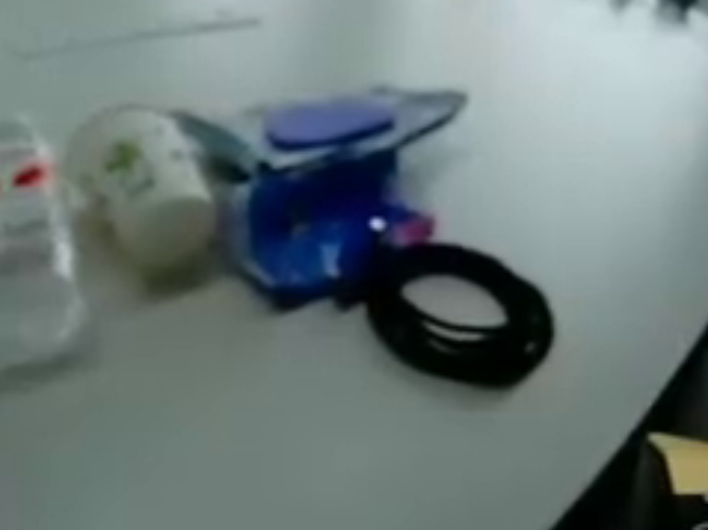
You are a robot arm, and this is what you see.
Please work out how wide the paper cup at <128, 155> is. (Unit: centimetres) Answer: The paper cup at <128, 155>: about 6.0 centimetres.
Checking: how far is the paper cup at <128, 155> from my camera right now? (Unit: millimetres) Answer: Close to 332 millimetres.
